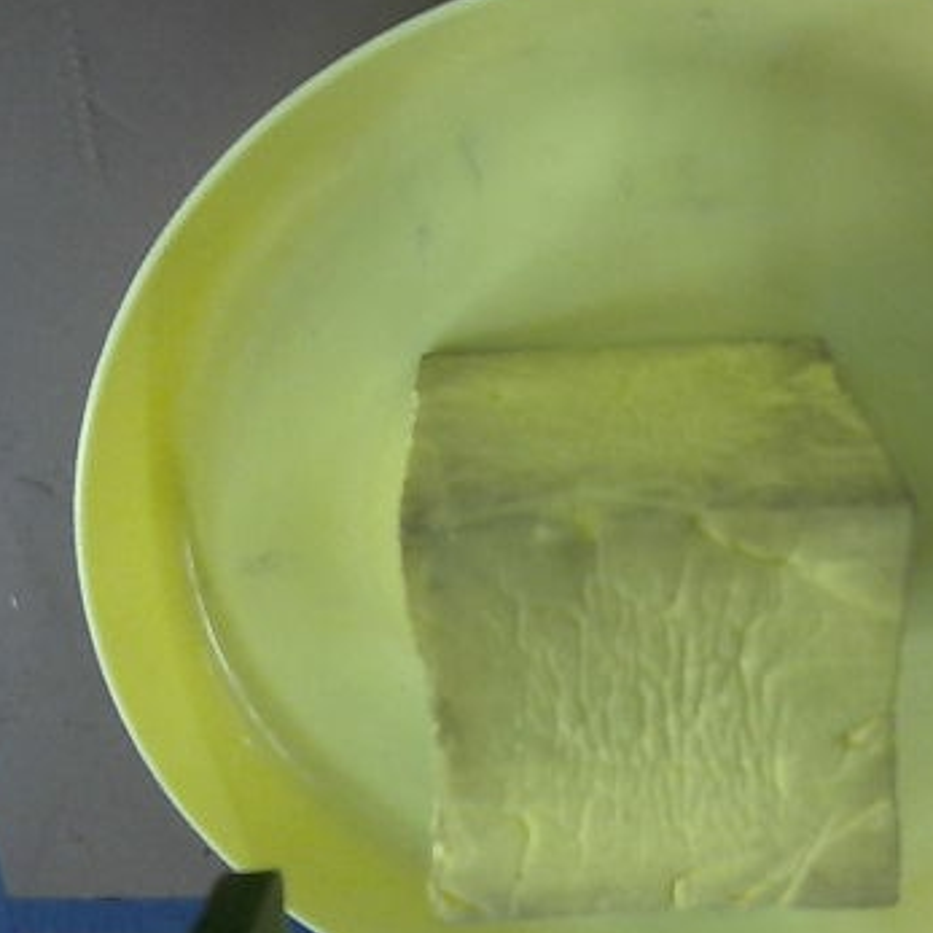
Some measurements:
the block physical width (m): 0.057
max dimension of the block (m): 0.081
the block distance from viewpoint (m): 0.147
